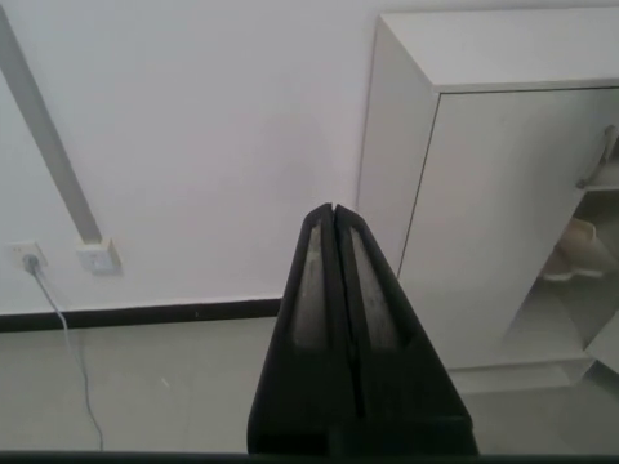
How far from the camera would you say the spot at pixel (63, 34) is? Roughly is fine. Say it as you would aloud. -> Sixty centimetres.
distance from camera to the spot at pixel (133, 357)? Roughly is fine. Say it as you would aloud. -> One hundred centimetres.
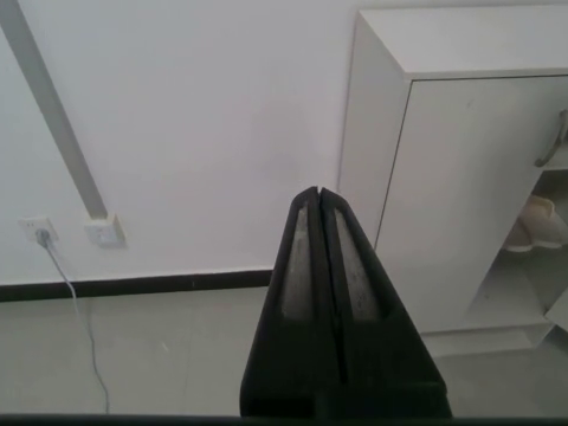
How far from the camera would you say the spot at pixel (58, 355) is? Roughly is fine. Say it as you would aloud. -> Ninety-six centimetres.
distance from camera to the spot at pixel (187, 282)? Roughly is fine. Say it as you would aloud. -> One hundred six centimetres.
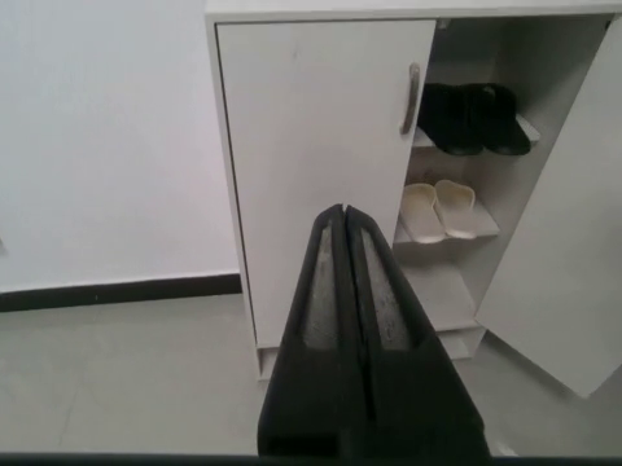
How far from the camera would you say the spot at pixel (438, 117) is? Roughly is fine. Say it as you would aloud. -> Sixty-four centimetres.
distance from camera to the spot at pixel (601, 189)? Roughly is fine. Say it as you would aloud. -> Fifty-eight centimetres.
